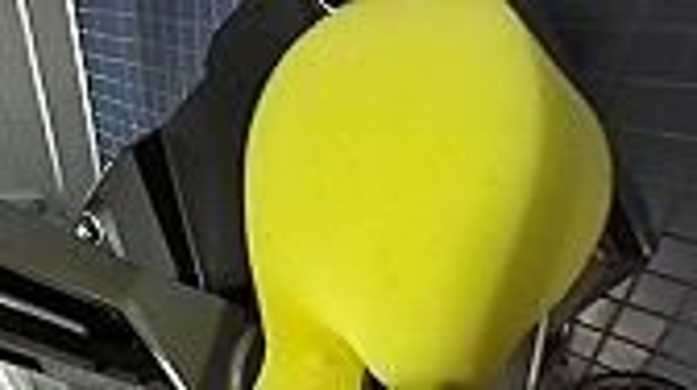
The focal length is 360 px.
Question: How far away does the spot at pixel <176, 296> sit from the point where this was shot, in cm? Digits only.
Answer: 27.7

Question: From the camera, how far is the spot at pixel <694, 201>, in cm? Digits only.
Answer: 39.9

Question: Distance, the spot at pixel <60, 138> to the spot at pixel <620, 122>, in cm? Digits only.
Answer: 117.9

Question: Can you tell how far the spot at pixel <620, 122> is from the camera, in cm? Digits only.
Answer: 41.4

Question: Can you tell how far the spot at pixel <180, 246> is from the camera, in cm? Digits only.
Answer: 44.6

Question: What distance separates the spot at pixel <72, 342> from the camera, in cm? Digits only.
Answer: 23.6

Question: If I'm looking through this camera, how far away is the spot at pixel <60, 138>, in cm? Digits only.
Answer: 94.1

